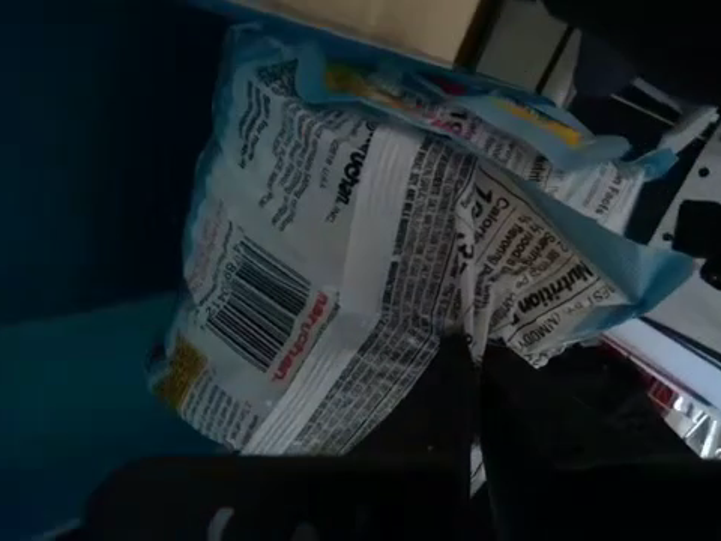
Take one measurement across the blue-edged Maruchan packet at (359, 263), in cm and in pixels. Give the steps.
Physical size ≈ 10.9 cm
Opposite edges: (186, 223), (615, 324)
Size in pixels = √((615 − 186)² + (324 − 223)²) = 441 px
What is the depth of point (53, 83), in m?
0.122
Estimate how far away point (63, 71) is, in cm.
12.3
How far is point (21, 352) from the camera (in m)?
0.156
